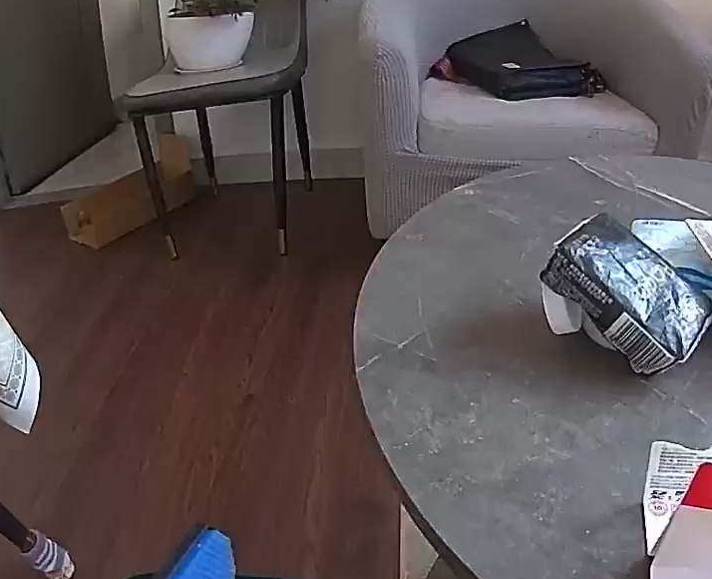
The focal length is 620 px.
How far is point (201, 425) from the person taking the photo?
99.8cm

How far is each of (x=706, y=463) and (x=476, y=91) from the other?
1.270 m

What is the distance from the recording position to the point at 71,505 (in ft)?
2.846

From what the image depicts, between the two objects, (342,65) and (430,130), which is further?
(342,65)

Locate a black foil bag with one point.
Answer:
[630, 291]

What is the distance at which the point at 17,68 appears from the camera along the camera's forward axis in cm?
205.9

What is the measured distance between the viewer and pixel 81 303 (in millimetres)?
1400

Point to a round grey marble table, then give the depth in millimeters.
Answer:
(535,418), 231 millimeters

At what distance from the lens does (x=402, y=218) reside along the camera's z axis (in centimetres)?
123.2

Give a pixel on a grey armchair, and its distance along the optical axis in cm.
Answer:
(535, 125), 110.0 cm

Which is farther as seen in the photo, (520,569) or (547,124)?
(547,124)

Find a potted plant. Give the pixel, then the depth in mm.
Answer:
(217, 18), 1305 mm

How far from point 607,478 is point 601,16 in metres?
1.378

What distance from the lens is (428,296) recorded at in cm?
31.3

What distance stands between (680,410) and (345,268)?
46.62 inches

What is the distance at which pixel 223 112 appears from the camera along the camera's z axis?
5.905 feet

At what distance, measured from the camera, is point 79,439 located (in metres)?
0.994

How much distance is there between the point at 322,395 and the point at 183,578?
95.5 centimetres

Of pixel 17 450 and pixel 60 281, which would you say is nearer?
pixel 17 450

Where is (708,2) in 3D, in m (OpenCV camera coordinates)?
(0.960, -0.870, 1.419)

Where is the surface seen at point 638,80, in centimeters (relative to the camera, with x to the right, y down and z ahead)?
(58.0, -46.4, 115.8)
